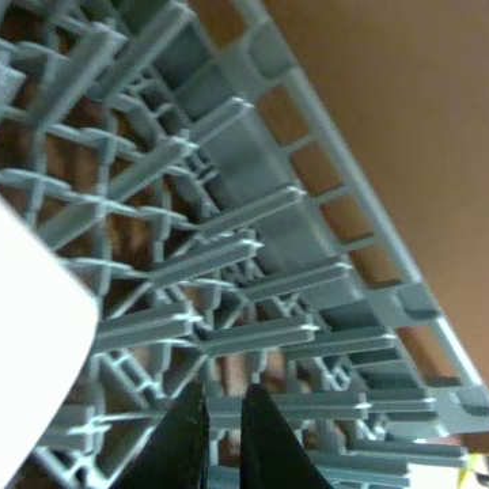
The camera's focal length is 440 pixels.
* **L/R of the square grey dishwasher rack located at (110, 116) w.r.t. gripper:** left
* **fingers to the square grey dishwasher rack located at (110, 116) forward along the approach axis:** 21 centimetres
